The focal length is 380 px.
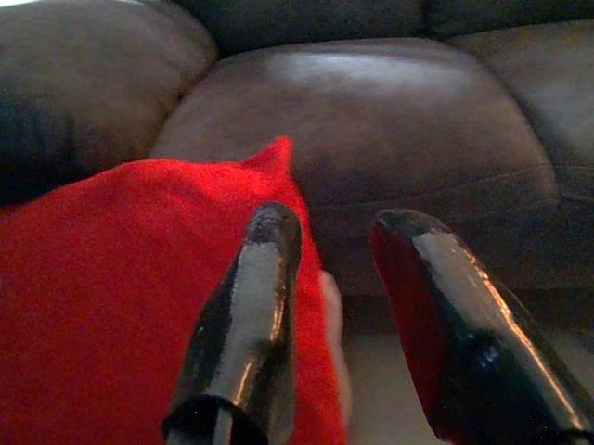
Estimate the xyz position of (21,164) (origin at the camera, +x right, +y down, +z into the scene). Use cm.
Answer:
(-27.1, -5.0, 37.4)

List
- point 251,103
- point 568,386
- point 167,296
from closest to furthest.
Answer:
point 568,386 < point 167,296 < point 251,103

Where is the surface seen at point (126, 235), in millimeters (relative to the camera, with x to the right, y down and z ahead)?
(-150, 18, 335)

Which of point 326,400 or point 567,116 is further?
point 567,116

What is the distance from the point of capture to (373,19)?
2.599 feet

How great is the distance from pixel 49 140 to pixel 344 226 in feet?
1.028

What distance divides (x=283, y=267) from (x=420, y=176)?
38.2cm

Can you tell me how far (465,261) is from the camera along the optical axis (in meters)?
0.067

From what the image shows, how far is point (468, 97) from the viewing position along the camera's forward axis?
473 mm

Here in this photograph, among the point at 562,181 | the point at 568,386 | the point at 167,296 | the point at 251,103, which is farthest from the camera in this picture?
the point at 251,103

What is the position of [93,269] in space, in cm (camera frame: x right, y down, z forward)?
(-18.0, 4.9, 33.5)

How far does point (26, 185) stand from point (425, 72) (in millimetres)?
511

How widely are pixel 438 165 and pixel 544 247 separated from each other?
0.164 meters

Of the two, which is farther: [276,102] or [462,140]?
[276,102]

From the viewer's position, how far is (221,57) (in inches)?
32.04

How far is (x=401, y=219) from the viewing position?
3.35 inches

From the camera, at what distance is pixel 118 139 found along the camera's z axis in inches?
15.84

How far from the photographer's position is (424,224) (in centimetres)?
7.9

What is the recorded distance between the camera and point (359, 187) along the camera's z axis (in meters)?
0.420

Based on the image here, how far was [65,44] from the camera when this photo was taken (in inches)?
16.45

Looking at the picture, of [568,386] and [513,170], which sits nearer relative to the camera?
[568,386]

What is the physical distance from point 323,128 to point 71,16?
1.157 ft
